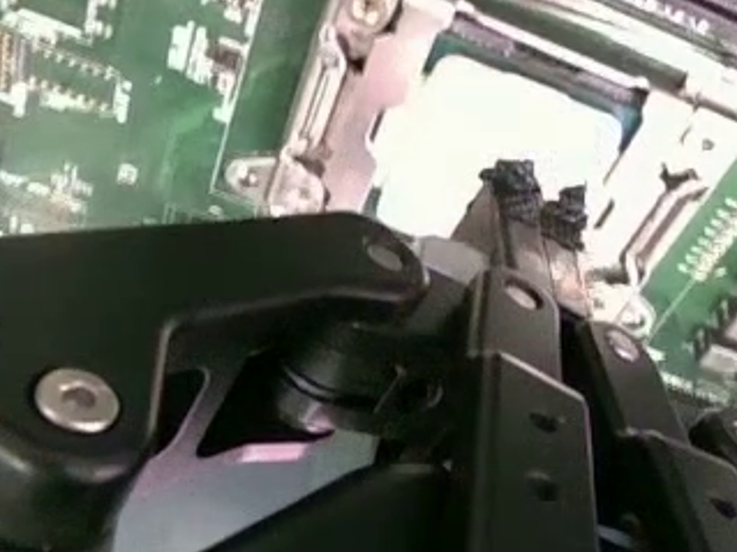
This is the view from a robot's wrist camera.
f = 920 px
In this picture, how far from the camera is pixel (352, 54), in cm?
approximately 17.7 cm

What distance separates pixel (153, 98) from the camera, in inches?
approximately 7.7 in

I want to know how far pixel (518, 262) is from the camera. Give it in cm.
approximately 13.6 cm

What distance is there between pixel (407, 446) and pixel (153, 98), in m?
approximately 0.116 m

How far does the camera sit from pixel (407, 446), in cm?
approximately 10.6 cm

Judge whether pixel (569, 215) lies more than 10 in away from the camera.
no

